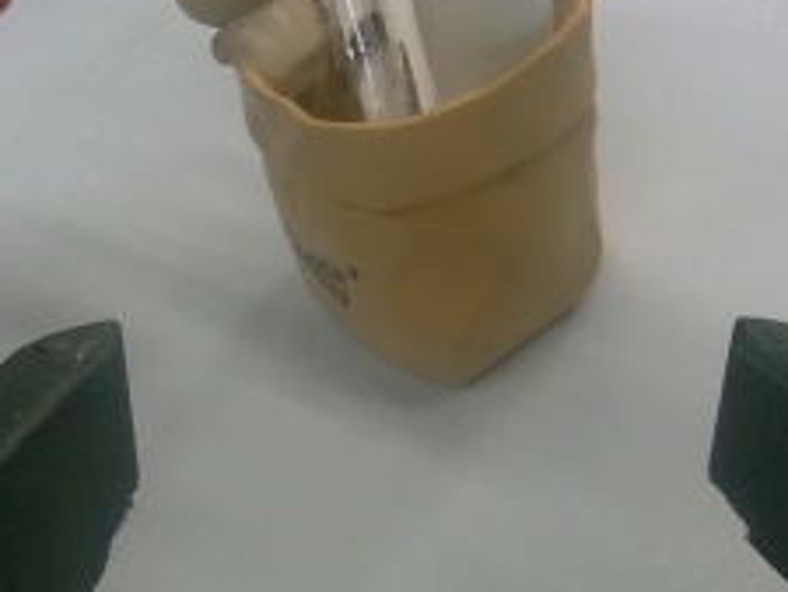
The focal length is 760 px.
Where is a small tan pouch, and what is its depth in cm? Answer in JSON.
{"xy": [436, 201], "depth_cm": 14.2}
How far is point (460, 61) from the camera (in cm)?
13.3
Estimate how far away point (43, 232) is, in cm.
27.2
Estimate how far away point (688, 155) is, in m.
0.218
